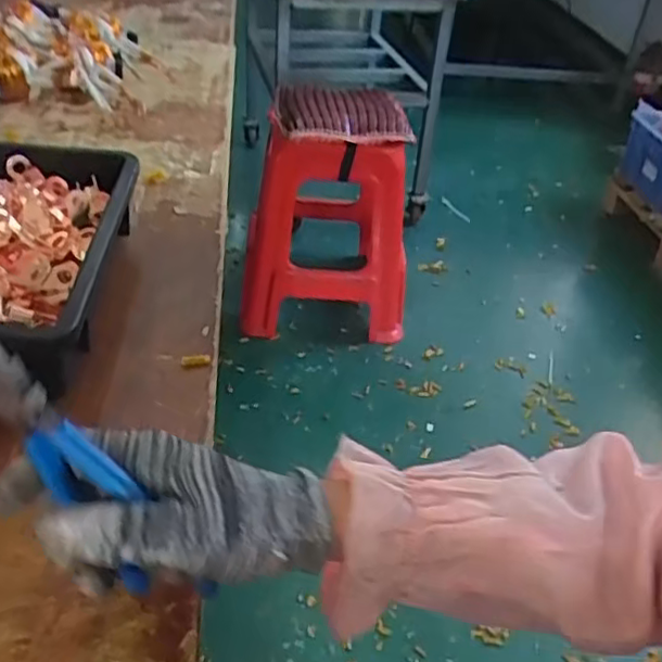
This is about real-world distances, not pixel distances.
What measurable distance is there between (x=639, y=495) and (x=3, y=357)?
284 mm

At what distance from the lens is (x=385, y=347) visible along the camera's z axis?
175.0 centimetres

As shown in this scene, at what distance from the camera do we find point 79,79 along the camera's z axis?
780 mm

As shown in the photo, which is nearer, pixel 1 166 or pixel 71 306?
pixel 71 306

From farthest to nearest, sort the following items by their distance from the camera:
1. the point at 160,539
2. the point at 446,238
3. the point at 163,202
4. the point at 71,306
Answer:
the point at 446,238
the point at 163,202
the point at 71,306
the point at 160,539

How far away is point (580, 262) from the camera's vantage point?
2300mm

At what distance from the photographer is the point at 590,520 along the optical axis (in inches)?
12.68

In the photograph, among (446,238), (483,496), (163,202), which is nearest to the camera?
(483,496)

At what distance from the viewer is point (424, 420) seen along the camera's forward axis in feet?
5.068

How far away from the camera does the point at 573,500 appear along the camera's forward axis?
13.09 inches

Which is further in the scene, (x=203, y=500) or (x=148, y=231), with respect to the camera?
(x=148, y=231)

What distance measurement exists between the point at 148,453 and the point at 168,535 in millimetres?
37

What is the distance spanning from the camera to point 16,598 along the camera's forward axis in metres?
0.336

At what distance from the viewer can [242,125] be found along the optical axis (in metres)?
2.756

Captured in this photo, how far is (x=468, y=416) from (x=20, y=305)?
123.1 centimetres

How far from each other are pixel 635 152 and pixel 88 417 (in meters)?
2.160

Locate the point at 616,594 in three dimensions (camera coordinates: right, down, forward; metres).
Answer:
(0.133, 0.122, 0.326)

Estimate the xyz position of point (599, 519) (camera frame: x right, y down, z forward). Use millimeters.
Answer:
(124, 87, 322)

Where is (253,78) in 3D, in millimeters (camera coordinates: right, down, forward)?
(-269, -876, 2434)

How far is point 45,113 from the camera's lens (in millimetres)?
781

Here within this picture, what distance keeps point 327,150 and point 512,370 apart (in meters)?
0.715

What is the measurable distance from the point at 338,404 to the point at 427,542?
1231 millimetres

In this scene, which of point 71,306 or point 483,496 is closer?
point 483,496
